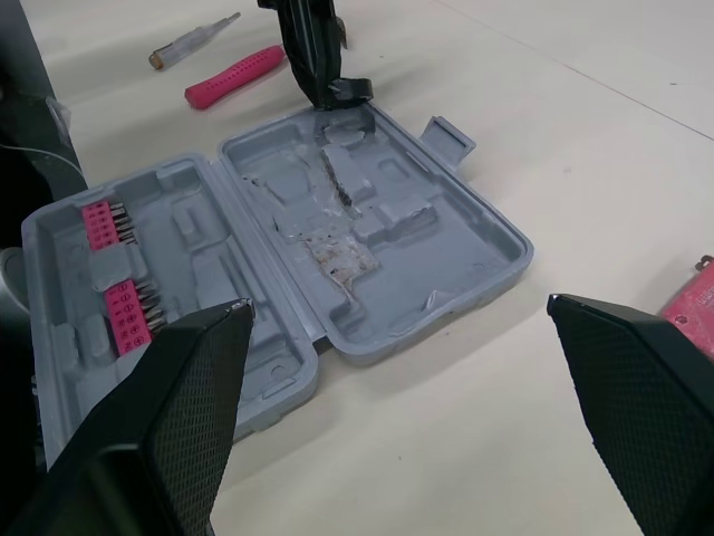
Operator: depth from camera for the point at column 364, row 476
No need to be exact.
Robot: The range from the camera to the point at column 364, row 476 is 0.19 m.
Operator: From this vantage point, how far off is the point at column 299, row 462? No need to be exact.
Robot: By my estimate, the point at column 299, row 462 is 0.19 m from the camera.
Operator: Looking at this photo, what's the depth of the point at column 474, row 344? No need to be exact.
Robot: The range from the camera to the point at column 474, row 344 is 0.22 m.
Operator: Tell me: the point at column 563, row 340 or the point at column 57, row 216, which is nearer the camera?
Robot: Between the point at column 57, row 216 and the point at column 563, row 340, the nearer to the camera turns out to be the point at column 563, row 340.
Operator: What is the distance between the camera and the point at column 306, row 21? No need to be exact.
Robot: The point at column 306, row 21 has a depth from the camera of 0.27 m.
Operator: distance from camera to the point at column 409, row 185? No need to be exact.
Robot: The range from the camera to the point at column 409, row 185 is 0.28 m.
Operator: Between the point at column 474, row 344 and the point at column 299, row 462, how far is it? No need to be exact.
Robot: The real-world distance between the point at column 299, row 462 and the point at column 474, row 344 is approximately 0.10 m.
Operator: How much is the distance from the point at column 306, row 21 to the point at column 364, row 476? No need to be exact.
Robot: A string stretched from the point at column 306, row 21 to the point at column 364, row 476 would measure 0.26 m.
